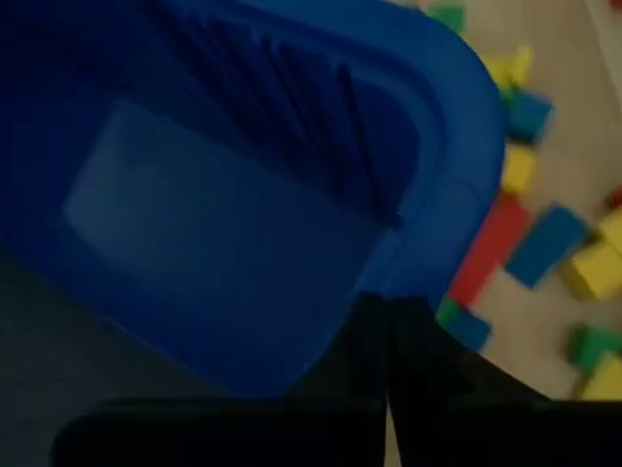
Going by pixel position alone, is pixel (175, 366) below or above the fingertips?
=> Below.
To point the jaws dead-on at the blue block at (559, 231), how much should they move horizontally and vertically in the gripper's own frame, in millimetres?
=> 155 millimeters to the right; 52 millimeters down.
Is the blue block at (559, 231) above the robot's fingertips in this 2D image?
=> Yes.
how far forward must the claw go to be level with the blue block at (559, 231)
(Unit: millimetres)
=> ~214 millimeters.
